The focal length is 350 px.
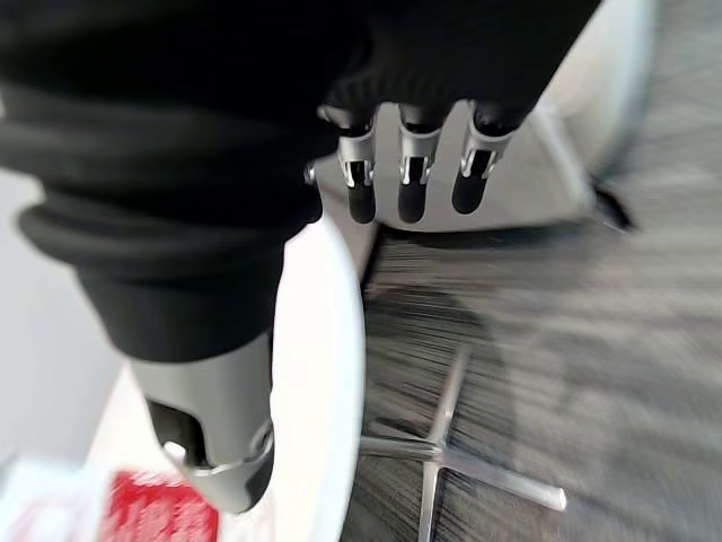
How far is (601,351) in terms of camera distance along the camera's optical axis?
1.939 ft

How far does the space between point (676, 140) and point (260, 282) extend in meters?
0.838

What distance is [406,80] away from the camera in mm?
65

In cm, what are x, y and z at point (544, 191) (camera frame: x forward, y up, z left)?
(53.6, 14.5, -29.9)

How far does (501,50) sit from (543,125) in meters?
0.441

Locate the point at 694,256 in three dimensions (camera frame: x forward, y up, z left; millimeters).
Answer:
(545, 48, -537)

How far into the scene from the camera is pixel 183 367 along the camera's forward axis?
6.0 cm

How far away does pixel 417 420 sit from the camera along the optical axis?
30.63 inches

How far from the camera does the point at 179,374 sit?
61 mm

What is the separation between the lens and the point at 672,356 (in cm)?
52.6

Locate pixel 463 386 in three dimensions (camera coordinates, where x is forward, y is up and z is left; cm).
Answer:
(73.6, -20.3, -24.5)

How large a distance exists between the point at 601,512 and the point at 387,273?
0.662m

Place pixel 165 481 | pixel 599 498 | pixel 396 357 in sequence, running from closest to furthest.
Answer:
1. pixel 165 481
2. pixel 599 498
3. pixel 396 357

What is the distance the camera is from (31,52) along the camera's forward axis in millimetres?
36

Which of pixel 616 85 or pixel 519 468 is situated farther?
pixel 519 468

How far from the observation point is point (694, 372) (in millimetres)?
502

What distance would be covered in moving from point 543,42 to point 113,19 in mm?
65

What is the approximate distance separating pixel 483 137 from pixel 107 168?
127mm

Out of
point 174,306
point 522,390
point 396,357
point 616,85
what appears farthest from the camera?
point 396,357

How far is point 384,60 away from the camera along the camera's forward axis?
0.194ft

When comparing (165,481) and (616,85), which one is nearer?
(165,481)

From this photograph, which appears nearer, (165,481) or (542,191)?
(165,481)

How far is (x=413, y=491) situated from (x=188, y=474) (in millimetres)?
772
